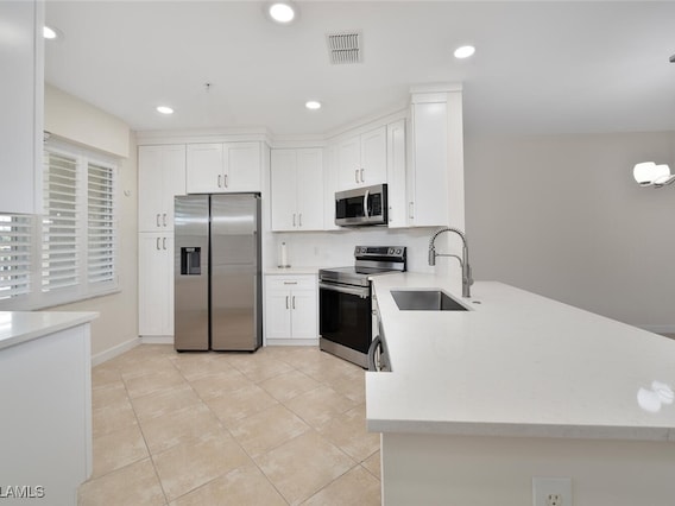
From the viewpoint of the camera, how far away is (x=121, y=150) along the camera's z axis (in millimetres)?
3153

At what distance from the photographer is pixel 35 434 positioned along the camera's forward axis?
1.14 metres

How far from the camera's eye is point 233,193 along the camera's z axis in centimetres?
341

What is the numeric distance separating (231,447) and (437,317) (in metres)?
1.49

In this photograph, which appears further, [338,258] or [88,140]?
[338,258]

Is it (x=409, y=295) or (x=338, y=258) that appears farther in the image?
(x=338, y=258)

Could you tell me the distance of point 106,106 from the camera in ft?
9.33

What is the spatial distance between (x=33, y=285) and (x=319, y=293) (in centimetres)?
251

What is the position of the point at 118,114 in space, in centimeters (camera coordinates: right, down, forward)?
(-231, -146, 303)

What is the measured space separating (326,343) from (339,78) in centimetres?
261

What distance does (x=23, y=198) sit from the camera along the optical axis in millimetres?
1098

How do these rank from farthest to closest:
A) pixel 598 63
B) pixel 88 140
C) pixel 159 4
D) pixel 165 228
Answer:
pixel 165 228 > pixel 88 140 > pixel 598 63 > pixel 159 4

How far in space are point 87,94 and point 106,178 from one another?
2.84ft

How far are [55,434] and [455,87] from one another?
11.1 ft

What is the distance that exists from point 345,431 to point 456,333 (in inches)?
50.1

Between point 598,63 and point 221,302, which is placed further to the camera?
point 221,302

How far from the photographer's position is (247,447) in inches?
67.6

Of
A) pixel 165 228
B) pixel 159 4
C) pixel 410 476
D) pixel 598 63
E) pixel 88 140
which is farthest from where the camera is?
pixel 165 228

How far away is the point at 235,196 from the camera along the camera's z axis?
10.7 feet

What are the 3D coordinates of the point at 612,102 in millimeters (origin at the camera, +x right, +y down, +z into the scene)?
(2786, -1521, 2827)

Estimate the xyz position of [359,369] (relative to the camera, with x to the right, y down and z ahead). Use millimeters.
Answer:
(217, 1152, 2785)

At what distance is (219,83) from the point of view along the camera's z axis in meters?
2.42

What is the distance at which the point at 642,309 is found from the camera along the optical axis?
143 inches
